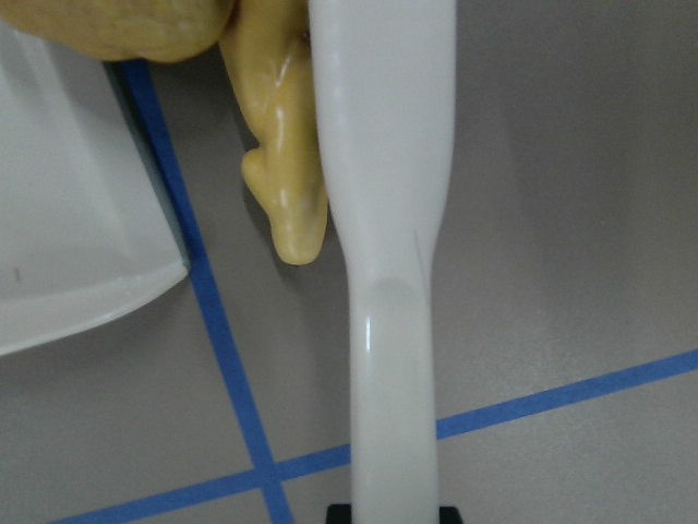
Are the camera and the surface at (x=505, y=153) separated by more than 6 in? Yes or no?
yes
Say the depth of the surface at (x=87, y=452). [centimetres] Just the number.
22.9
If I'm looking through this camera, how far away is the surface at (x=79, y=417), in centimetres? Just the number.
22.6
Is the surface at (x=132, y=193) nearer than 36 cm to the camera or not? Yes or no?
yes
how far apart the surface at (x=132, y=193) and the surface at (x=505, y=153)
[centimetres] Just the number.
15.5
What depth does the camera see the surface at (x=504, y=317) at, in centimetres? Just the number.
22.8
